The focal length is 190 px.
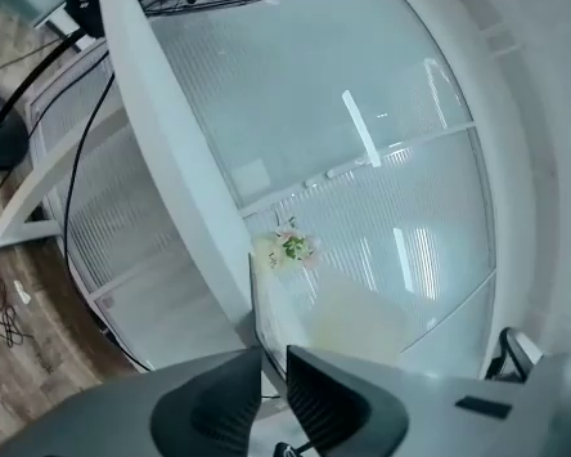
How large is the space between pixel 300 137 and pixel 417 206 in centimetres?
65.4

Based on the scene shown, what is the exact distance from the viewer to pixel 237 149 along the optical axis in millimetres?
700

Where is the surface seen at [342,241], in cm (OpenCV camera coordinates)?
(24.4, 5.2, 80.9)

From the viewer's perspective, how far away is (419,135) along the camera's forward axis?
842 millimetres

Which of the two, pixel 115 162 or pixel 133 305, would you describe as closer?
pixel 115 162

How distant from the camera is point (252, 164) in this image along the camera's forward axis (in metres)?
0.714

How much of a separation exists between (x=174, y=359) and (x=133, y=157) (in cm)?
94.4

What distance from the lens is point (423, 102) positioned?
2.740 ft

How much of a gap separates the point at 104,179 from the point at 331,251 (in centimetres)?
99.0

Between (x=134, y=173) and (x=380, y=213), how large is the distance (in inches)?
40.76

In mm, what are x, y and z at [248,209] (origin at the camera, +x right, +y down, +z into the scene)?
(-136, -73, 712)

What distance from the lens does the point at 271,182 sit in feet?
2.401

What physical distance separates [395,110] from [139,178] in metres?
1.156

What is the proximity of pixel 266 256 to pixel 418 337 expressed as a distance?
1.118m

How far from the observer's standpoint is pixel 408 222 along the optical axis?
86.8cm

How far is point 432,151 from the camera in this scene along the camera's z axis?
34.40 inches

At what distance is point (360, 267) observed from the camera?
0.833 m

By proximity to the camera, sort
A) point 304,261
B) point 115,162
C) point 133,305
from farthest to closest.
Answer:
point 133,305 > point 115,162 > point 304,261

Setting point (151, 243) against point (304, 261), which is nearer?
point (304, 261)

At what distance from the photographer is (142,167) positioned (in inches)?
24.61

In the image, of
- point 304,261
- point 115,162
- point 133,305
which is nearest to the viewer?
point 304,261

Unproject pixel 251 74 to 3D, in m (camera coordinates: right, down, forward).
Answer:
(-0.127, -0.630, 0.679)
